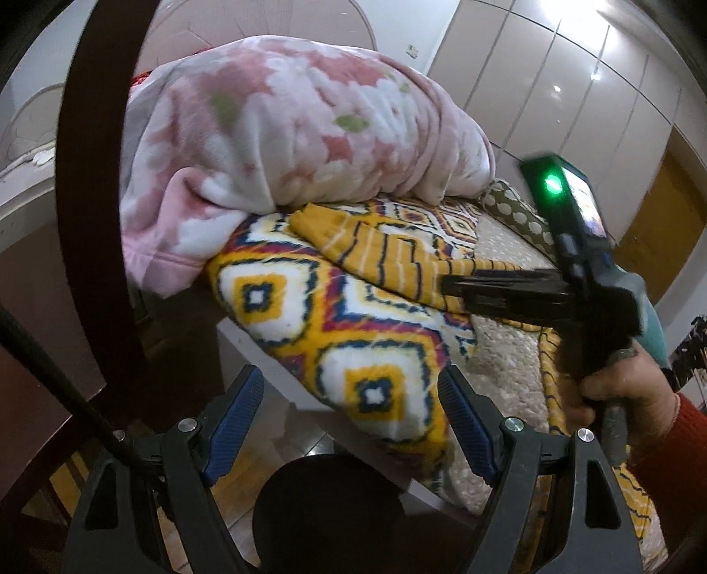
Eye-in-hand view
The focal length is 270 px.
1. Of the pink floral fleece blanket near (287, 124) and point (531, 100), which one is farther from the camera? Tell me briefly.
The more distant is point (531, 100).
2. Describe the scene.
A bed is piled with colourful bedding, including a pink floral blanket and a bright geometric one, in a room with glossy pale panels behind it. On the right, a hand holds up a black device with a screen and a glowing green light. Two black gripper jaws with blue pads are in the foreground.
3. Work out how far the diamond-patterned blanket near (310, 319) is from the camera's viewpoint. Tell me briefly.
20.8 cm or so.
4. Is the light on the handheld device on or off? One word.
On
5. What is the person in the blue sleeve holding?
The sleeve is red; they're holding a black handheld device.
